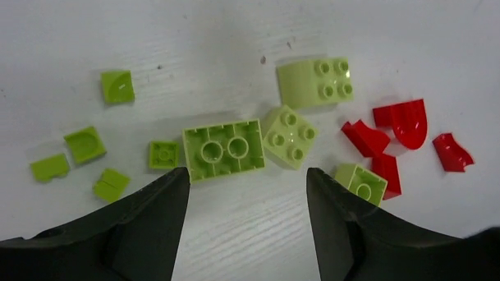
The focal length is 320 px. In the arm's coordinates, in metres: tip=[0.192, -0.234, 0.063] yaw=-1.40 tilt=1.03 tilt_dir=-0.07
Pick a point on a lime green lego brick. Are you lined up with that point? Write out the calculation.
Lime green lego brick: pixel (289, 135)
Going straight down, the gripper lands at: (228, 173)
Offset right in the image ≈ 0.042 m
Offset up in the image ≈ 0.024 m
Image right, in the arm's axes = (cos(yaw), sin(yaw)) = (cos(-1.40), sin(-1.40)) = (0.170, -0.985)
Image up, in the arm's axes = (-sin(yaw), cos(yaw)) = (0.985, 0.170)
Move = offset right × image right + offset up × image up = 0.042 × (0.170, -0.985) + 0.024 × (0.985, 0.170) = (0.031, -0.037) m
Target = tip + move = (0.192, -0.234) + (0.031, -0.037) = (0.223, -0.271) m
Distance to move = √(0.031² + (-0.037)²) = 0.048 m
Lined up (within 0.02 m)? 0.048 ≥ 0.02, so no
